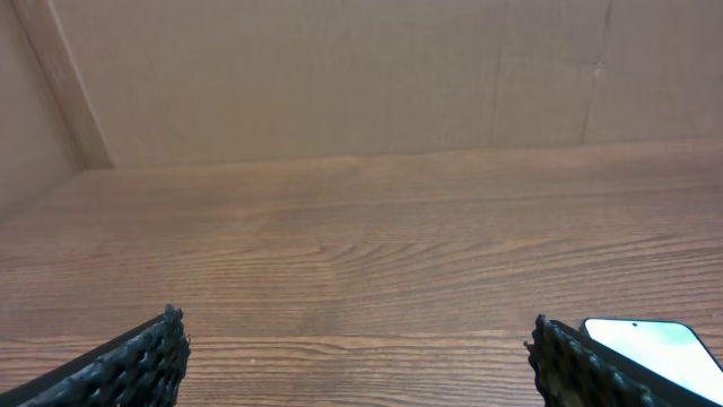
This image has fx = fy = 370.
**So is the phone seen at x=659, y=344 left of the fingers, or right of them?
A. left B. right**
B.

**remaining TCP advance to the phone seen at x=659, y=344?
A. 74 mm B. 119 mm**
B.

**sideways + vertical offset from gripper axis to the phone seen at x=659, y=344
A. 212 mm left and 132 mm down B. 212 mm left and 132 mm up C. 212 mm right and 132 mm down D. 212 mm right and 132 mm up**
C.

